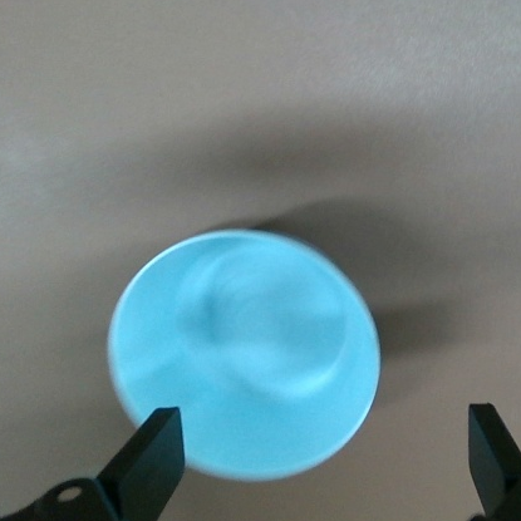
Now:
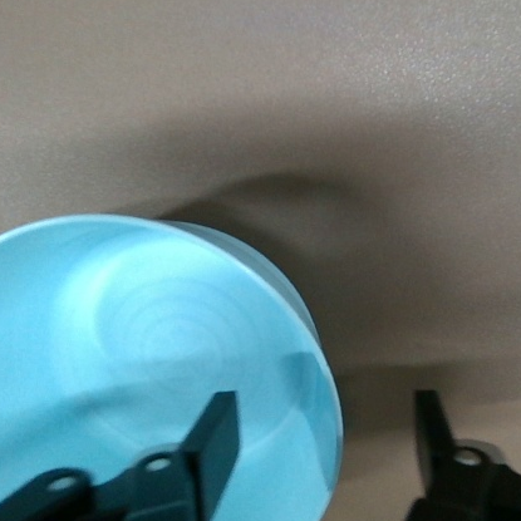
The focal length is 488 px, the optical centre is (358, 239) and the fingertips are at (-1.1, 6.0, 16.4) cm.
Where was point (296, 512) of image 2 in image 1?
[348, 417]
